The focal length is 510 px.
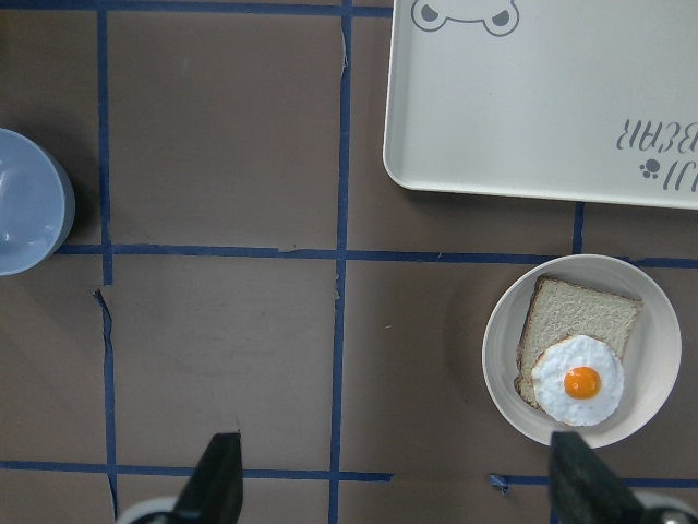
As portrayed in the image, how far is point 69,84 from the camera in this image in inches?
19.69

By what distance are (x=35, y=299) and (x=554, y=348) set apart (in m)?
0.531

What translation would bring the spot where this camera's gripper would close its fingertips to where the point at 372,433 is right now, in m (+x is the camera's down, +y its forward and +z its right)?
(0.123, 0.376, 0.009)

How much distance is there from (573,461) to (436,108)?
0.422 metres

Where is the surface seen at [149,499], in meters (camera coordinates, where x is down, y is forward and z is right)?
(0.254, 0.545, -0.218)

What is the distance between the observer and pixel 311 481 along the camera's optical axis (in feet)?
1.779

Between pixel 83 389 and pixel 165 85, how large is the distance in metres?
0.325

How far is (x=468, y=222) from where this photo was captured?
51.3 cm

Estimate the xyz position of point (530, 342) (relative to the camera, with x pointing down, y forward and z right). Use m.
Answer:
(0.078, 0.506, 0.179)

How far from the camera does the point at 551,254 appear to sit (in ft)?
1.694

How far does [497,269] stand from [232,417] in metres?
0.317

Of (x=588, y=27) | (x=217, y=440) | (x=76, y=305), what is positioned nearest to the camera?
(x=217, y=440)

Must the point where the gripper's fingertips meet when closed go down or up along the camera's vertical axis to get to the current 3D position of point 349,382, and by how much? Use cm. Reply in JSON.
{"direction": "down", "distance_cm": 6.7}

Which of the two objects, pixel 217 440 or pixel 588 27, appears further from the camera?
pixel 588 27

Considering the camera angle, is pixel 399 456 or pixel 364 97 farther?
pixel 399 456

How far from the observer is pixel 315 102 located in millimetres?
501

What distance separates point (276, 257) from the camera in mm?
517

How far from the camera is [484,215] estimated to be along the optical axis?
512mm

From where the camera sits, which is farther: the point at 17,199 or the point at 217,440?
the point at 17,199

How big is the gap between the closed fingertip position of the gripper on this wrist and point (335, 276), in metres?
0.363

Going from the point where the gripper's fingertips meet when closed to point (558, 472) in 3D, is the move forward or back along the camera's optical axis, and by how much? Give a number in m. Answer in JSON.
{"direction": "back", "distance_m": 0.021}

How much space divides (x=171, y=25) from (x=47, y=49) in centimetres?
12.6

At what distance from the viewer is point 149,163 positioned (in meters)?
0.508

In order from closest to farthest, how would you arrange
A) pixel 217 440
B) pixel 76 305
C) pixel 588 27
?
1. pixel 217 440
2. pixel 588 27
3. pixel 76 305

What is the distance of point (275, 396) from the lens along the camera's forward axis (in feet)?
1.747

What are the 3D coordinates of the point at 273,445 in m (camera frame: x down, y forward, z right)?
(0.193, 0.538, -0.084)

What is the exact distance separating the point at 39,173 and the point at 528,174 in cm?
48.3
